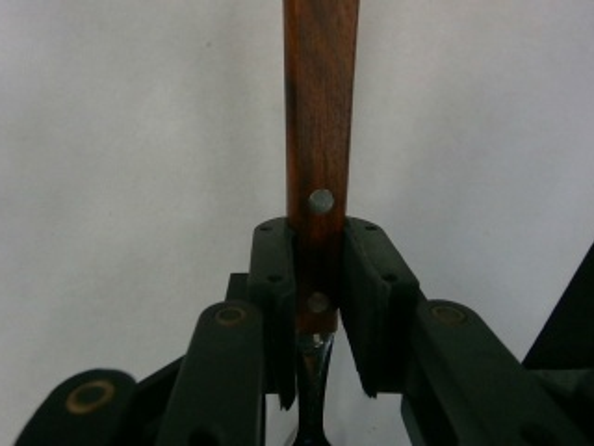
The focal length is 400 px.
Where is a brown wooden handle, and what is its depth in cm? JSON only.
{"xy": [322, 21], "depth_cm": 7.2}
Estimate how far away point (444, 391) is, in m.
0.052
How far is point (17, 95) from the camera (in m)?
0.123
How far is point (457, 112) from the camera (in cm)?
13.0
